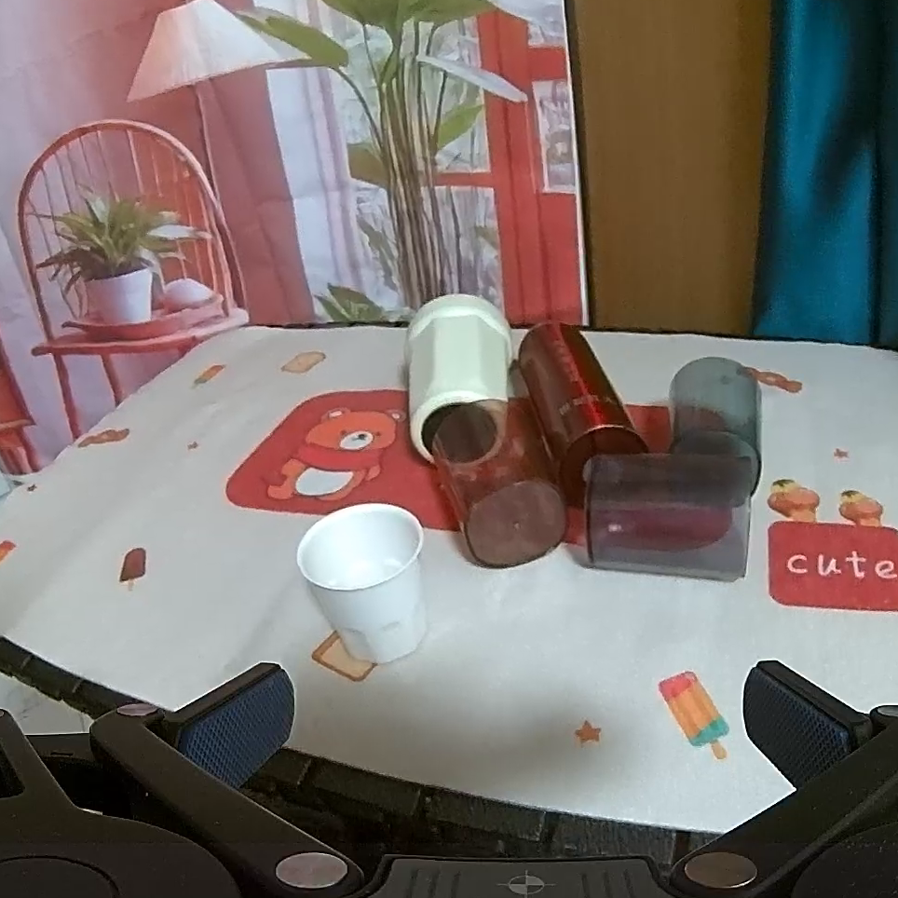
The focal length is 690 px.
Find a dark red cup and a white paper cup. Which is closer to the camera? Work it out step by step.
Dark red cup: at (580, 410), depth ~ 43.5 cm
White paper cup: at (366, 590), depth ~ 30.5 cm
Compare the depths: 30.5 < 43.5
Answer: white paper cup
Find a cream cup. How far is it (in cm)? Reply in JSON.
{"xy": [456, 370], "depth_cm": 46.2}
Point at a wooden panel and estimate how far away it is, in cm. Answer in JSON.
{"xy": [663, 85], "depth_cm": 60.2}
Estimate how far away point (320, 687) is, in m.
0.337
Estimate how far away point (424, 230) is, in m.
0.832
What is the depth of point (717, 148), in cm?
59.3
